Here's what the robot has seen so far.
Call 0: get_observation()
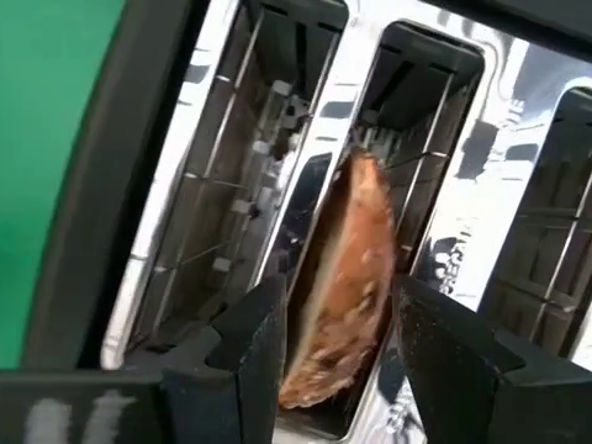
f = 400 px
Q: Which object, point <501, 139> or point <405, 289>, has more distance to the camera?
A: point <501, 139>
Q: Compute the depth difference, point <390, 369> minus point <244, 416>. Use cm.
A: 6.3
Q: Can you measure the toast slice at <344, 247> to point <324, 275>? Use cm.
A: 1.1
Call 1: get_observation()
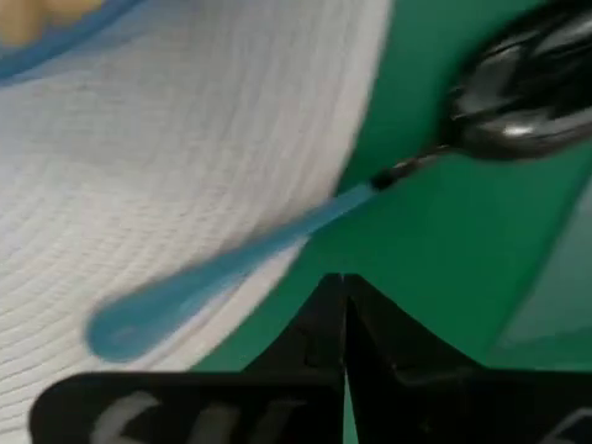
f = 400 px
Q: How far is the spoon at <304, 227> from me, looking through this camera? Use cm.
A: 13.3
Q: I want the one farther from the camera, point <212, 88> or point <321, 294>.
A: point <212, 88>
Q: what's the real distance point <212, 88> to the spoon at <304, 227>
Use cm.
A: 5.2
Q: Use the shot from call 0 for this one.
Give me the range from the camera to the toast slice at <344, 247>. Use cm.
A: 11.0
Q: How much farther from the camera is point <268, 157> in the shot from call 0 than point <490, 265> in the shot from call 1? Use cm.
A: 11.4
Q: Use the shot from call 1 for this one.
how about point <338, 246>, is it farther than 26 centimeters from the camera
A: no
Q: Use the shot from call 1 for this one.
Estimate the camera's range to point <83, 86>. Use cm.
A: 12.1
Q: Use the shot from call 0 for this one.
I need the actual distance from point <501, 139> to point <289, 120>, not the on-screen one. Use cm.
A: 16.2
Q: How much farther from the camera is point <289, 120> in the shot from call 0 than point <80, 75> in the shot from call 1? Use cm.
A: 14.1
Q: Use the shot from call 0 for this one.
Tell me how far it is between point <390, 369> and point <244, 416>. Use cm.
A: 7.5
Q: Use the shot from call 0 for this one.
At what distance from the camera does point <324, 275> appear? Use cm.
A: 11.4
